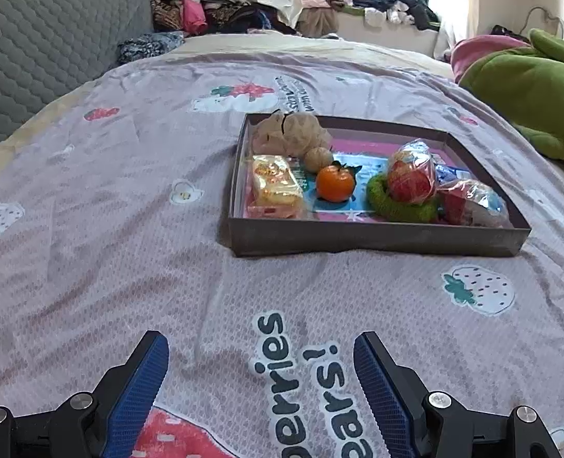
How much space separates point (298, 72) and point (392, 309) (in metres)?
0.630

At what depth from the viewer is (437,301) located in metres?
0.214

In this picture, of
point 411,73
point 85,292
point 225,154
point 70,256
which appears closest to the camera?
point 85,292

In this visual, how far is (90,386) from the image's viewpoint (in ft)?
0.481

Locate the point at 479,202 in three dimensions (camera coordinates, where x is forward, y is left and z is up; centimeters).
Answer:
(25.3, -18.1, 2.7)

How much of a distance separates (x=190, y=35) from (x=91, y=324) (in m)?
1.723

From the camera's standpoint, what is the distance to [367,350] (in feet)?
0.335

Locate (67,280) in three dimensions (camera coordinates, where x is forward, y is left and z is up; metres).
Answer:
(0.206, 0.166, -0.038)

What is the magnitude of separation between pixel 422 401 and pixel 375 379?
2.1cm

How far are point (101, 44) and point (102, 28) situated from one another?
78mm

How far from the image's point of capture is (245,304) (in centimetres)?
21.2

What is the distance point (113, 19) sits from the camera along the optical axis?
93.7 centimetres

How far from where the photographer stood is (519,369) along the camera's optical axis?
16.2 centimetres

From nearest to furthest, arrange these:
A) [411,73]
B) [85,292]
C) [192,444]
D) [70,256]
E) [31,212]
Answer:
[192,444] < [85,292] < [70,256] < [31,212] < [411,73]

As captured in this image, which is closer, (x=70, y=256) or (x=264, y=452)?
(x=264, y=452)

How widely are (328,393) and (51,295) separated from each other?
0.687ft

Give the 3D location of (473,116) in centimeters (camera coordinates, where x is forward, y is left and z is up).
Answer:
(59.8, -43.5, 26.2)

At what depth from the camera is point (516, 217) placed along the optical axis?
279 millimetres

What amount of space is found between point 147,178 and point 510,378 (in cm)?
37.5

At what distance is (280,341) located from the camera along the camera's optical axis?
19.0 cm

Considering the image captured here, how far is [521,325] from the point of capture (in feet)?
0.637

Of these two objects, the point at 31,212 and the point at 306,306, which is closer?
the point at 306,306

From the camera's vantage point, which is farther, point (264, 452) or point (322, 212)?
point (322, 212)
